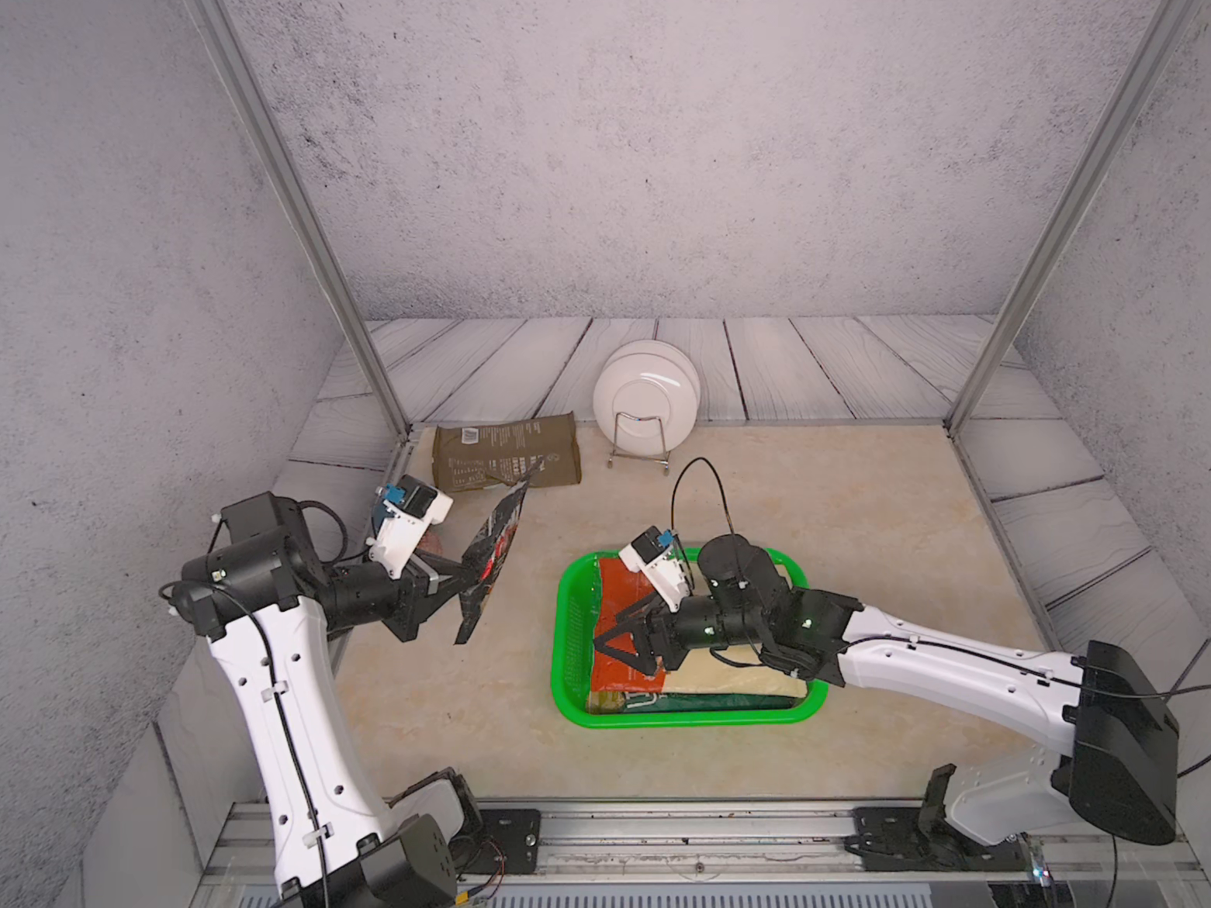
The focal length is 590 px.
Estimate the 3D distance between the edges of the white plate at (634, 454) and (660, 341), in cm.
21.9
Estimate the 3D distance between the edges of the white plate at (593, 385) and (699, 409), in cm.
20.5
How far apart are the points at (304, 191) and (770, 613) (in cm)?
91.4
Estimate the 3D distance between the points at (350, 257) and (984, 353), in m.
1.160
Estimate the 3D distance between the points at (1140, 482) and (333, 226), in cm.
126.5
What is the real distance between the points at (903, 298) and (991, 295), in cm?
15.3
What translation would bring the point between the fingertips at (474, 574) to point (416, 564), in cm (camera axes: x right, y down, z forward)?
-3.2, -2.5, -8.3
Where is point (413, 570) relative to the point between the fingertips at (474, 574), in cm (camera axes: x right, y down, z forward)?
-2.8, -2.1, -9.7
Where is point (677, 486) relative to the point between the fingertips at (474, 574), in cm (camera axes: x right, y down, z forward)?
22.3, -9.7, -0.7
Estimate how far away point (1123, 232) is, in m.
0.832
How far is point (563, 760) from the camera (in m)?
0.819
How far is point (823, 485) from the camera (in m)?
1.150
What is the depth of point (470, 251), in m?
0.981
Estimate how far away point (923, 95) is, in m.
0.812
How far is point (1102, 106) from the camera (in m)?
0.819
